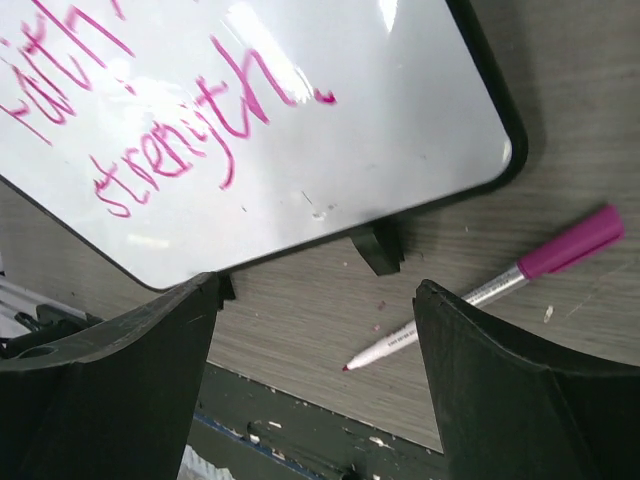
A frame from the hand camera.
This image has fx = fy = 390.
<question>Does the pink marker at column 601, row 230 sit on the left-hand side of the gripper in this picture?</question>
<answer>Nope.</answer>
<question>What advance is still needed to bring the fingertips level with the pink marker at column 601, row 230?</question>
<answer>About 2.3 cm.</answer>
<question>does the gripper need to shift left to line up with the whiteboard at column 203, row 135</question>
<answer>Yep.</answer>
